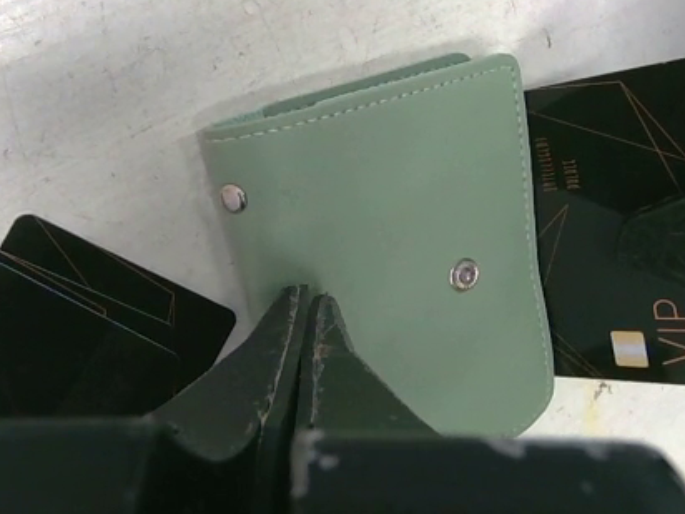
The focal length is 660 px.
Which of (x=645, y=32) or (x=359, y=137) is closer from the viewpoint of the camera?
(x=359, y=137)

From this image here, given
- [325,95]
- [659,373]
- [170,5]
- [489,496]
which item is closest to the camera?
[489,496]

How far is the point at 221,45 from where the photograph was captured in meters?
0.142

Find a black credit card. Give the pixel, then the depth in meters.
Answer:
(634, 208), 0.163 meters

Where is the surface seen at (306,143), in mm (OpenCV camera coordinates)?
(-8, -25, 144)

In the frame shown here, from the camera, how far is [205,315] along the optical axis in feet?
0.499

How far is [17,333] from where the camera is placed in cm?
13.4

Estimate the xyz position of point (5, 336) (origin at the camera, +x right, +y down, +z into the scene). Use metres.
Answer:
(-0.069, 0.016, 0.133)

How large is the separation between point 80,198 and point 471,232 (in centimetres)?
9.4

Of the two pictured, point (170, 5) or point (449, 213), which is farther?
point (449, 213)

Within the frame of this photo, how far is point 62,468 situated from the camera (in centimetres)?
3.3

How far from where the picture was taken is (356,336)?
161 millimetres

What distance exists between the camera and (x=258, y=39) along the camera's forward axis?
14.5cm

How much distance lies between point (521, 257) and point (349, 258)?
5.1 centimetres

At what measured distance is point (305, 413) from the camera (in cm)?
8.2

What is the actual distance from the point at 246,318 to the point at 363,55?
2.74 inches

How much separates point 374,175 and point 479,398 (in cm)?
7.2

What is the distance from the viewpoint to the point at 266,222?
145mm
